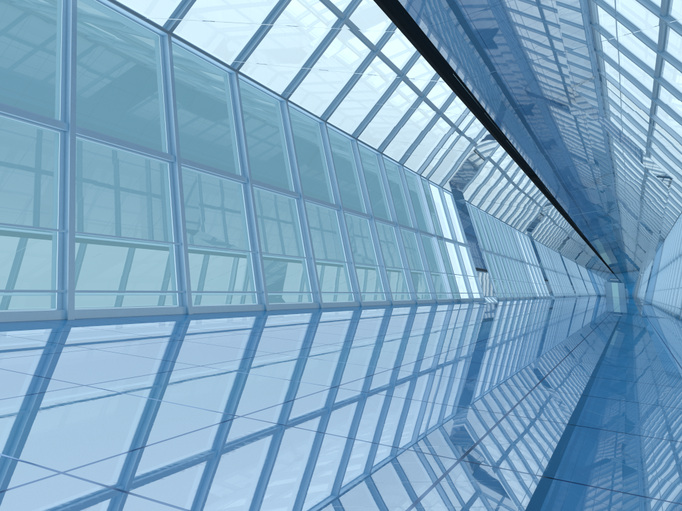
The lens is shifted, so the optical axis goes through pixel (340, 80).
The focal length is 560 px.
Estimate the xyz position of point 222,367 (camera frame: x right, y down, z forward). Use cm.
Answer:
(-80, 194, 381)

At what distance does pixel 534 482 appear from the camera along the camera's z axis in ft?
6.38

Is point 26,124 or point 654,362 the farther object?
point 26,124

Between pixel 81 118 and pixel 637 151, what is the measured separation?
1945 inches

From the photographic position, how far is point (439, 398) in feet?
10.7

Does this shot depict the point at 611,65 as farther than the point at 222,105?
No

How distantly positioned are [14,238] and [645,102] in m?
53.8

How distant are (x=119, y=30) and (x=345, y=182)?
2971 cm

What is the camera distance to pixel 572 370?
470 cm

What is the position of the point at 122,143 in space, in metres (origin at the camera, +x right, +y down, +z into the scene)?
(-3.09, 0.90, 7.97)

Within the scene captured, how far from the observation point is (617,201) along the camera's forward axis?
21467 millimetres

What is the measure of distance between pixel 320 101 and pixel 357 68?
3419mm

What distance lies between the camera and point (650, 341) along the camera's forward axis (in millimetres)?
8151

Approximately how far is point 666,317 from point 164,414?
63.0 ft

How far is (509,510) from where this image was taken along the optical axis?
1.69 metres

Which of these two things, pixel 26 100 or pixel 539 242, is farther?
pixel 26 100

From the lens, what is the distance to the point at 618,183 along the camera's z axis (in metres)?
18.1

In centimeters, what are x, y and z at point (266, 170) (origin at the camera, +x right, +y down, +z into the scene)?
(-550, 668, 4177)

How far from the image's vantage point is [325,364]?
419 centimetres

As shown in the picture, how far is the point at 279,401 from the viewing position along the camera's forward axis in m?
2.92

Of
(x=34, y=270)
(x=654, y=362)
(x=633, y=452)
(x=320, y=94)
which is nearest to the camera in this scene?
(x=633, y=452)

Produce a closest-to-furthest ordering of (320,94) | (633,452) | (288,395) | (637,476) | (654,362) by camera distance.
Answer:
(637,476) < (633,452) < (288,395) < (654,362) < (320,94)

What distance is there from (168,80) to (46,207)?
48.1 metres
